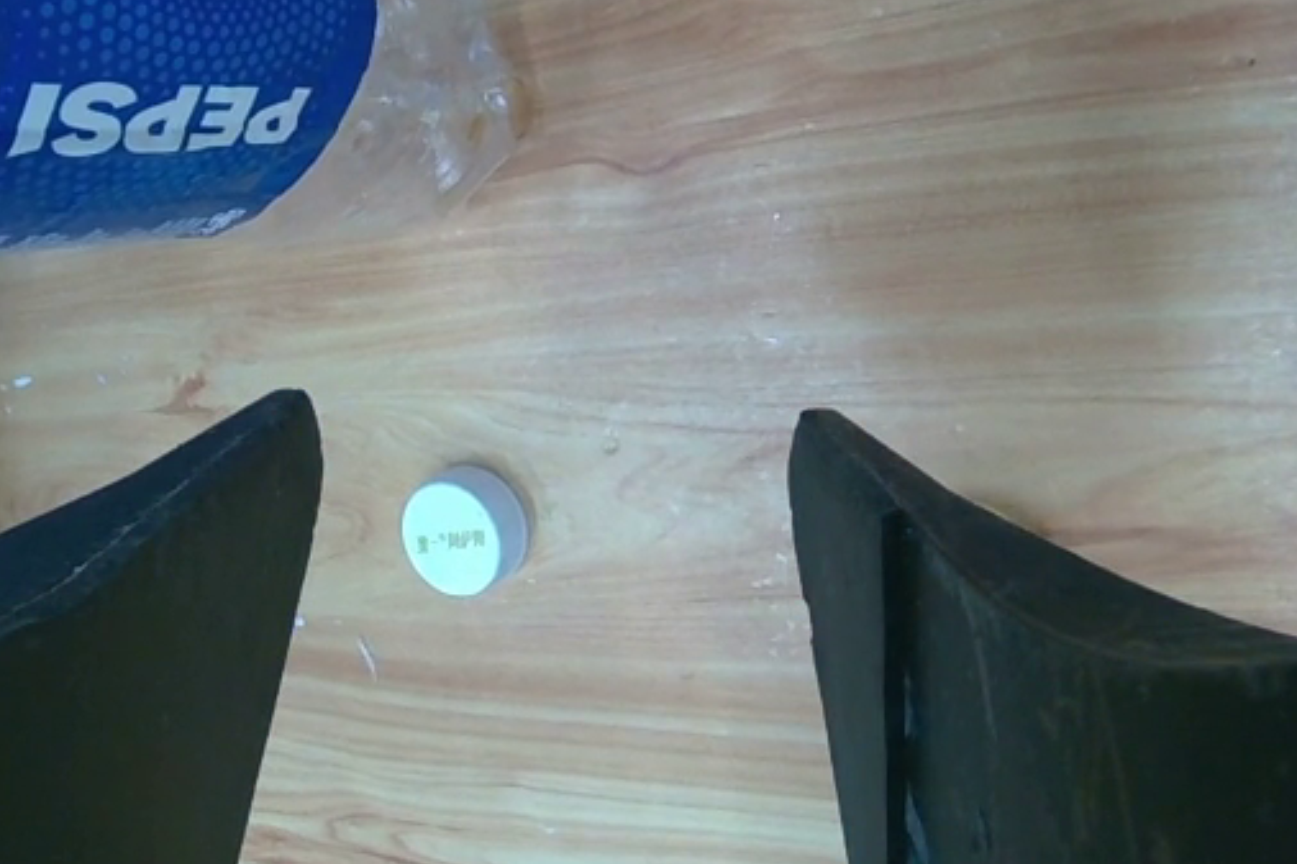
Prompt: If a robot mixed up left and right and fetched what it thought was the left one of the white cap @ (465, 521) and the label @ (170, 24) in this image, which would it bring, the label @ (170, 24) or the white cap @ (465, 521)?
Response: the white cap

Prompt: To bring the label @ (170, 24) into the middle of the view after focusing on the white cap @ (465, 521), should I tell the operator to pan right or left?
Response: left

Prompt: If the white cap @ (465, 521) were moved to exactly where the label @ (170, 24) is, would it look smaller in the photo?
Response: no

Prompt: Scanning the photo from top to bottom, which of the white cap @ (465, 521) or the label @ (170, 24) would you reach last?
Response: the white cap

